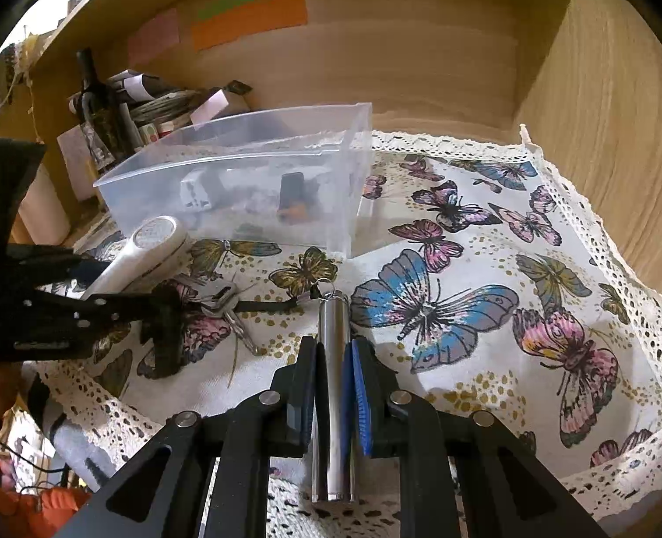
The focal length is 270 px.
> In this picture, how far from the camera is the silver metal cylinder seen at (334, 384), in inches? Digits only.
3.8
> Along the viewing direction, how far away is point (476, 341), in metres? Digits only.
0.108
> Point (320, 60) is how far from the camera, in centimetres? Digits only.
32.4
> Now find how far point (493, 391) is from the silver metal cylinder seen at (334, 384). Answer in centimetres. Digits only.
7.0
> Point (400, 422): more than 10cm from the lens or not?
No.
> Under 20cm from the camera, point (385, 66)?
No.
